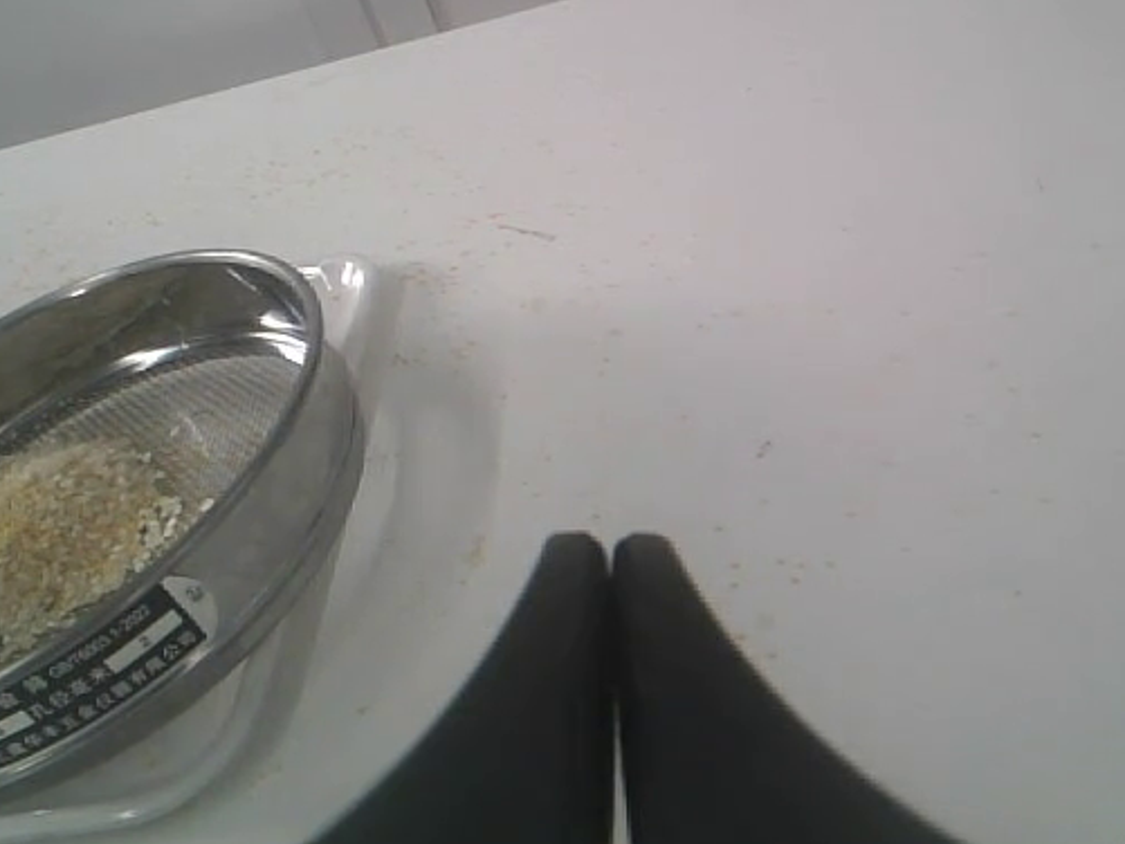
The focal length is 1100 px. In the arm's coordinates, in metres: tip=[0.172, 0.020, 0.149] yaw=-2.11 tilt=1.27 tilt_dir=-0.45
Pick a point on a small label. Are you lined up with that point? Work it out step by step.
Small label: pixel (41, 714)
Going straight down, the gripper lands: below the picture
Offset right in the picture ≈ -0.166 m
Offset up in the picture ≈ 0.083 m
Picture right, in the arm's axes = (cos(yaw), sin(yaw)) = (cos(-2.11), sin(-2.11)) = (-0.513, -0.858)
Picture up, in the arm's axes = (-sin(yaw), cos(yaw)) = (0.858, -0.513)
Move = offset right × picture right + offset up × picture up = -0.166 × (-0.513, -0.858) + 0.083 × (0.858, -0.513) = (0.156, 0.100) m
New position = tip + move = (0.172, 0.020) + (0.156, 0.100) = (0.328, 0.120) m
Length of the move = √(0.156² + 0.100²) = 0.185 m
Lined up (within 0.02 m)? 0.185 ≥ 0.02, so no
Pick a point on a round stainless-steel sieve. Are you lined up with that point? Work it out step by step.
Round stainless-steel sieve: pixel (293, 474)
Going straight down, the gripper lands: below the picture
Offset right in the picture ≈ -0.116 m
Offset up in the picture ≈ 0.153 m
Picture right, in the arm's axes = (cos(yaw), sin(yaw)) = (cos(-2.11), sin(-2.11)) = (-0.513, -0.858)
Picture up, in the arm's axes = (-sin(yaw), cos(yaw)) = (0.858, -0.513)
Move = offset right × picture right + offset up × picture up = -0.116 × (-0.513, -0.858) + 0.153 × (0.858, -0.513) = (0.191, 0.021) m
New position = tip + move = (0.172, 0.020) + (0.191, 0.021) = (0.363, 0.041) m
Length of the move = √(0.191² + 0.021²) = 0.192 m
Lined up (within 0.02 m)? 0.192 ≥ 0.02, so no
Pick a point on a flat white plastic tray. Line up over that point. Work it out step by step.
Flat white plastic tray: pixel (284, 672)
Going straight down, the gripper lands: below the picture
Offset right in the picture ≈ -0.125 m
Offset up in the picture ≈ 0.112 m
Picture right, in the arm's axes = (cos(yaw), sin(yaw)) = (cos(-2.11), sin(-2.11)) = (-0.513, -0.858)
Picture up, in the arm's axes = (-sin(yaw), cos(yaw)) = (0.858, -0.513)
Move = offset right × picture right + offset up × picture up = -0.125 × (-0.513, -0.858) + 0.112 × (0.858, -0.513) = (0.160, 0.050) m
New position = tip + move = (0.172, 0.020) + (0.160, 0.050) = (0.332, 0.070) m
Length of the move = √(0.160² + 0.050²) = 0.168 m
Lined up before moving (within 0.02 m)? 0.168 ≥ 0.02, so no
